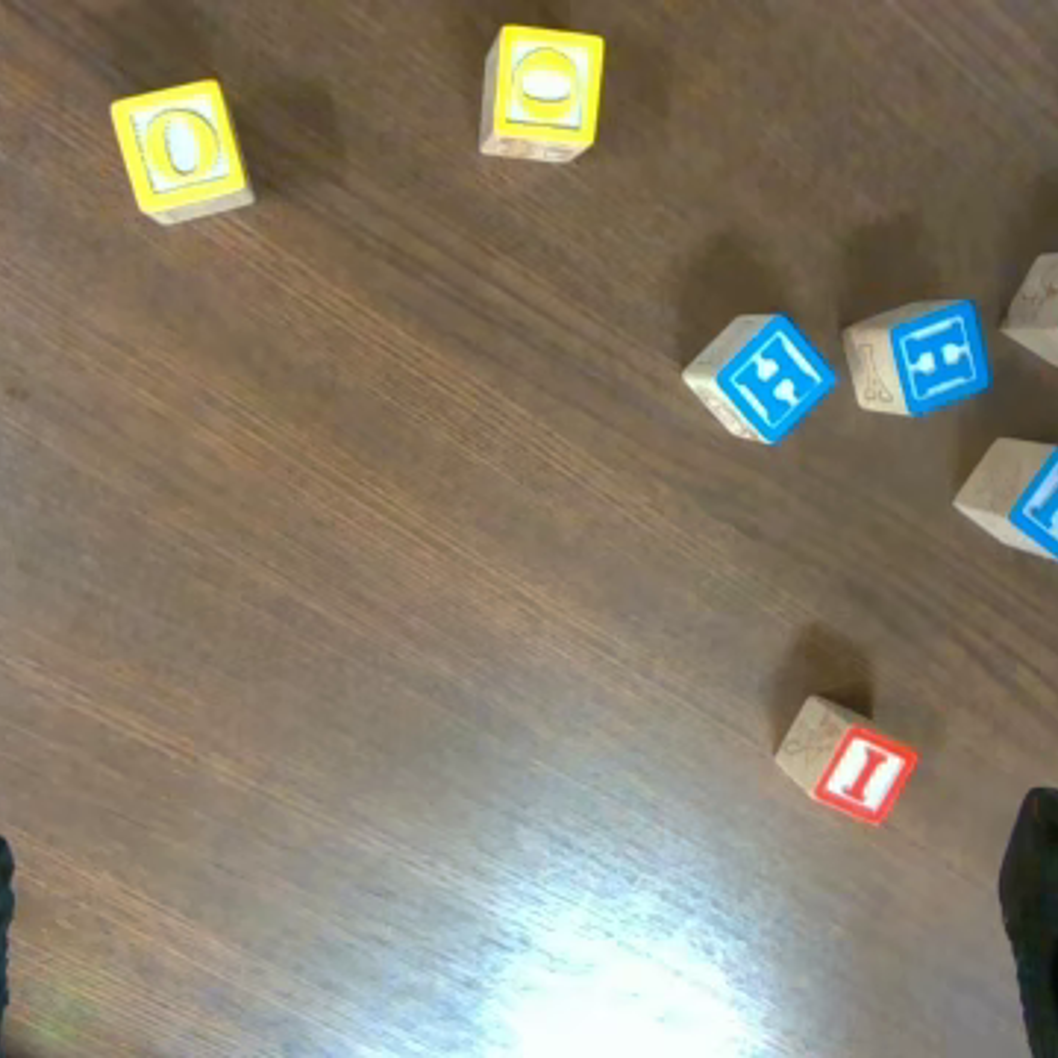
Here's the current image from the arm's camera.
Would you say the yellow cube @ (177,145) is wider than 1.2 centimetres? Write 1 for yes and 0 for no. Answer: 1
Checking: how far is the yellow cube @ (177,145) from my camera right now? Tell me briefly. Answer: Relative to the camera, the yellow cube @ (177,145) sits at a depth of 26.3 centimetres.
